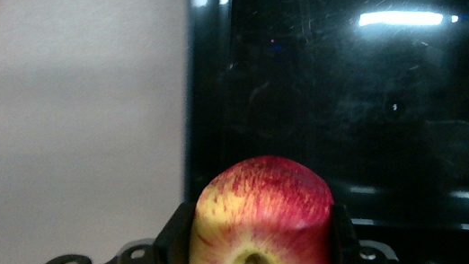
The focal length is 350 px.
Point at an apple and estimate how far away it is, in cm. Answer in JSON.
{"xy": [260, 259], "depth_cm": 13.7}
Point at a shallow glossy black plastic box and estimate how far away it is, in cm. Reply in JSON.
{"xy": [385, 56], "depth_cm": 29.8}
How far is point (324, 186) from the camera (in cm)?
16.3
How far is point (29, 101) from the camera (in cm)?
30.1
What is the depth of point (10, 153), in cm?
30.8
